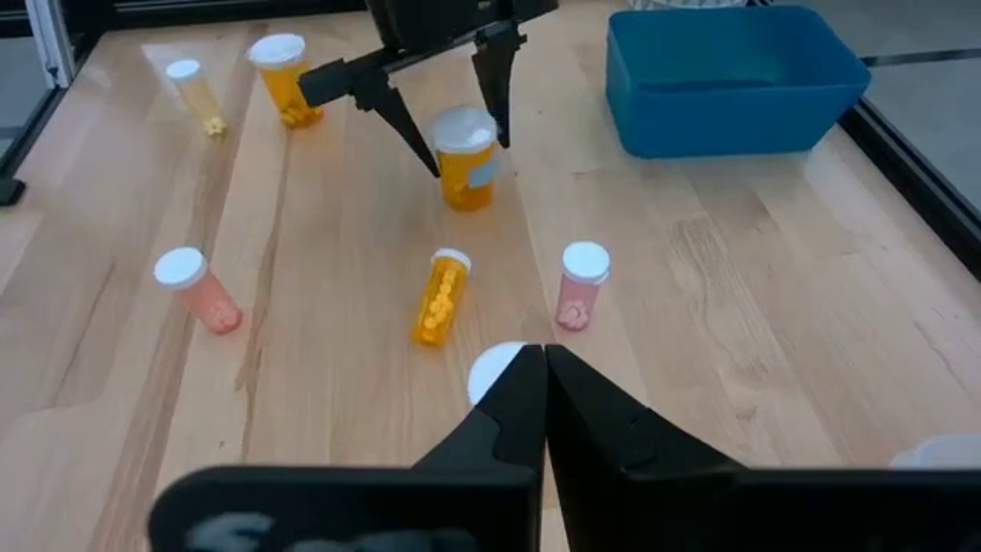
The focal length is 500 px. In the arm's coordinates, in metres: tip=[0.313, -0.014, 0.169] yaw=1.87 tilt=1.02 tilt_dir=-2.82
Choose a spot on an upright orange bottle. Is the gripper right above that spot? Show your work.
Upright orange bottle: at (468, 158)
Where the gripper would land: (525, 530)
Gap right in the picture ≈ -0.032 m
Gap up in the picture ≈ 0.220 m
Picture right, in the arm's axes = (cos(yaw), sin(yaw)) = (cos(1.87), sin(1.87)) = (-0.295, 0.956)
Picture up, in the arm's axes = (-sin(yaw), cos(yaw)) = (-0.956, -0.295)
Move = gap right * picture right + gap up * picture up = -0.032 * (-0.295, 0.956) + 0.220 * (-0.956, -0.295) = (-0.201, -0.095) m
Target = tip + move = (0.313, -0.014) + (-0.201, -0.095) = (0.112, -0.109) m
Length of the move = sqrt((-0.201)^2 + (-0.095)^2) = 0.222 m
Lined up (within 0.02 m)? 0.222 >= 0.02, so no
